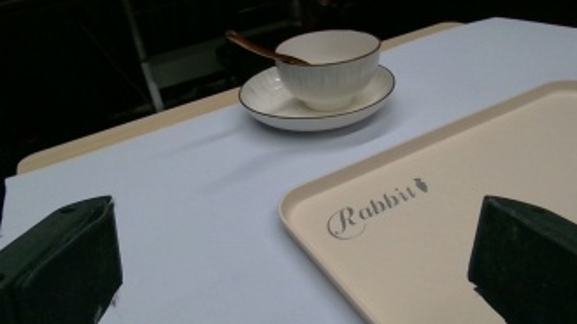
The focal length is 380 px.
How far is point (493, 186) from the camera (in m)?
0.311
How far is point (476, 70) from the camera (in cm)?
49.5
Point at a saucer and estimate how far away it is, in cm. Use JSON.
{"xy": [269, 102], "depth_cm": 47.2}
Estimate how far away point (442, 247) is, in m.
0.267
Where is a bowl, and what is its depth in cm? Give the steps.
Location: (323, 83)
Edge pixels: (277, 70), (376, 70)
Size in pixels = 376 - 277 = 99 px
Actual size ~ 10.4 cm
Depth = focal length * actual size / size in pixels = 380 * 10.4 / 99 = 39.9 cm
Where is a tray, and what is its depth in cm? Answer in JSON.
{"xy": [381, 219], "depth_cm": 29.6}
